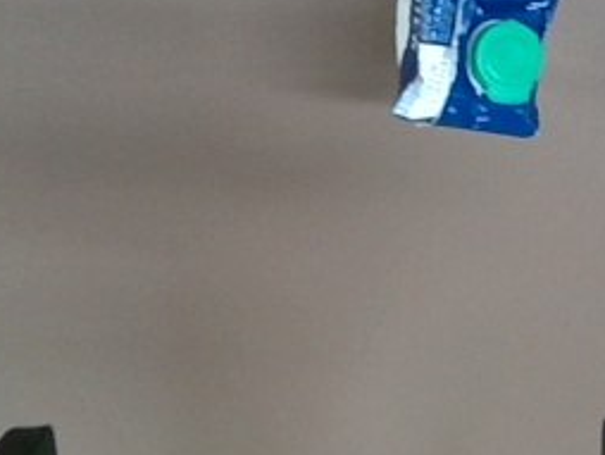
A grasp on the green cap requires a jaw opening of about 3.2 cm.
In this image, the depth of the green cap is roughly 39.4 cm.
